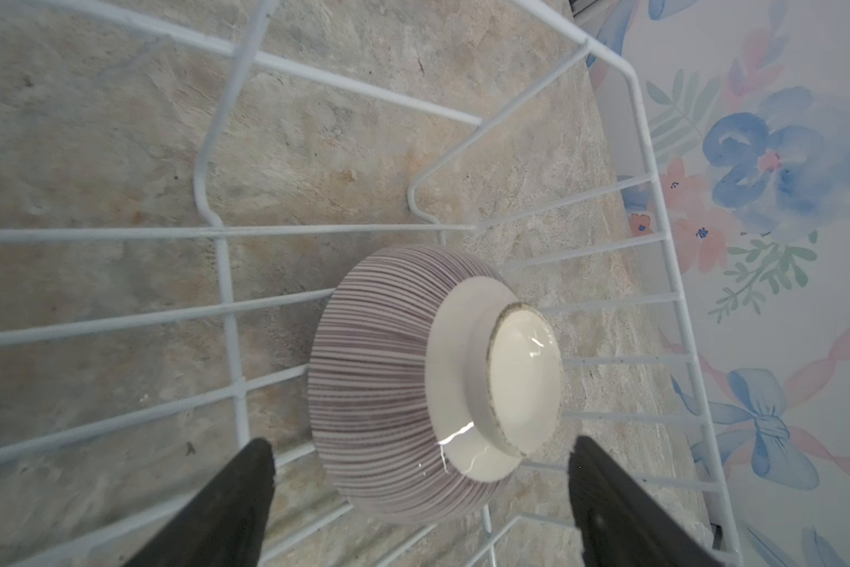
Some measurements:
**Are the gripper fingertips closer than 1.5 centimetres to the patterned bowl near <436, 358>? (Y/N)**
N

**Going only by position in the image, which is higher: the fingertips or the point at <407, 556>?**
the fingertips

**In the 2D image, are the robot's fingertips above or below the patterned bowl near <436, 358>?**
below

